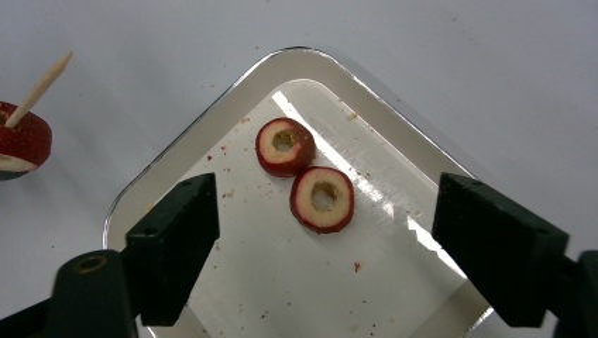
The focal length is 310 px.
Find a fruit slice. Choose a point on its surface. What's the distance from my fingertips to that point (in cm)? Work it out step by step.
Where the fingertips would meet: at (322, 192), depth ≈ 11.2 cm
Fruit slice: at (322, 203), depth ≈ 13.6 cm
Ahead = object depth - fingertip depth = 13.6 - 11.2 = 2.4 cm
Right of the fingertips ≈ 0.2 cm
Down from the fingertips ≈ 0.7 cm
Distance = √(ahead² + right² + down²) = √(2.4² + 0.2² + 0.7²) = 2.5 cm
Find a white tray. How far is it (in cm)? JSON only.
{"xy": [282, 286], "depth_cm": 14.7}
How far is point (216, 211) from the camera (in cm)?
9.8
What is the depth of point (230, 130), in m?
0.169
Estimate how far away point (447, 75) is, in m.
0.157
